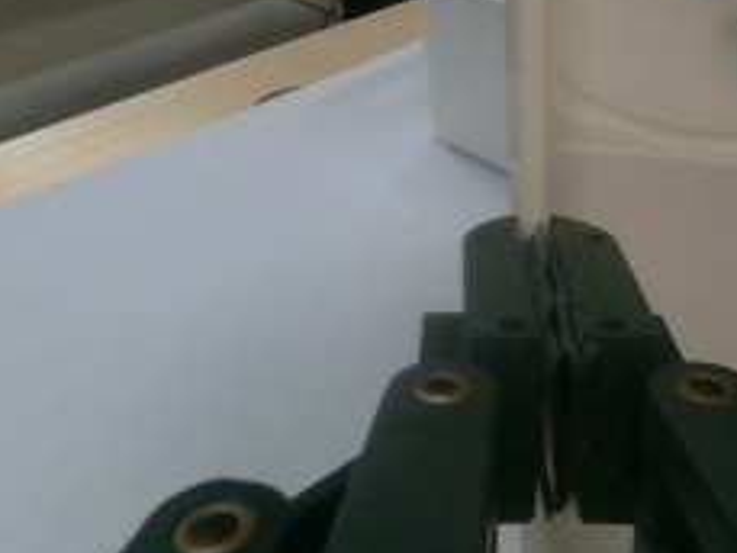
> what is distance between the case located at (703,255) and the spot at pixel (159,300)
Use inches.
9.1 inches.
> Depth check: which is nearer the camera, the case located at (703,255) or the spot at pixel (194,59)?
The case located at (703,255).
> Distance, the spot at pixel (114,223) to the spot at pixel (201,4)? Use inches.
54.1 inches.
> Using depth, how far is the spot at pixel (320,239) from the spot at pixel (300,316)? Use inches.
1.9 inches.
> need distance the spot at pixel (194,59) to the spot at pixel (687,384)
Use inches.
73.4 inches.
